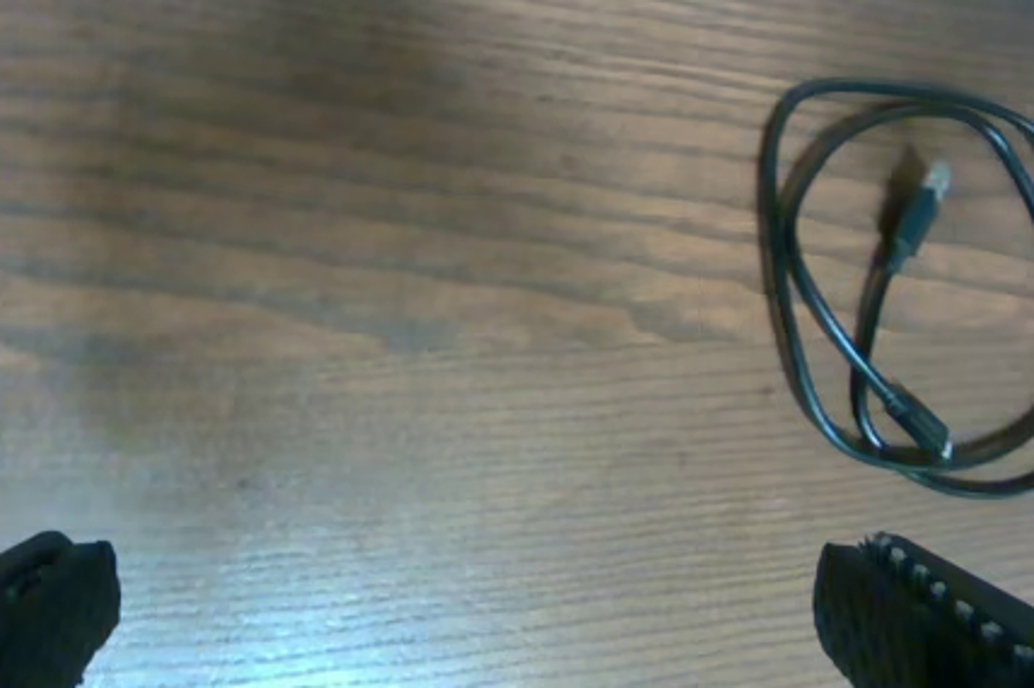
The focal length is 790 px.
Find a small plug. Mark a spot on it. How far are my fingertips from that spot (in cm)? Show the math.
Where the fingertips would meet: at (463, 582), depth ≈ 9.5 cm
Small plug: at (914, 220), depth ≈ 27.2 cm
Ahead = object depth - fingertip depth = 27.2 - 9.5 = 17.7 cm
Right of the fingertips ≈ 15.5 cm
Down from the fingertips ≈ -6.3 cm
Distance = √(ahead² + right² + down²) = √(17.7² + 15.5² + (-6.3)²) = 24.4 cm
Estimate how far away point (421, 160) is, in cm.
23.1
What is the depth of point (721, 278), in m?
0.257
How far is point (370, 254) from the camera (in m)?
0.223
